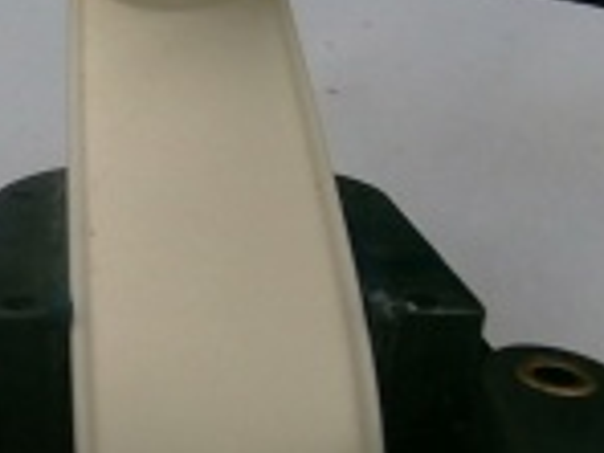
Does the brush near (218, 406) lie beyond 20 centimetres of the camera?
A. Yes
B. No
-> B
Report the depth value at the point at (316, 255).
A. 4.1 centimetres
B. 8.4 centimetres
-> B
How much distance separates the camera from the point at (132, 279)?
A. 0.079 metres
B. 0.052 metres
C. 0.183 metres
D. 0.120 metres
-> A
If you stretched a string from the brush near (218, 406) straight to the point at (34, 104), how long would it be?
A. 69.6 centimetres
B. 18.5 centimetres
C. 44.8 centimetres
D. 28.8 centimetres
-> D
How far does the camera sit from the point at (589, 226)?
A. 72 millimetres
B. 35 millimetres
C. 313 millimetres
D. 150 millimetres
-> C
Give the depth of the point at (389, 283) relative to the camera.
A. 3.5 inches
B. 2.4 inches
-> A
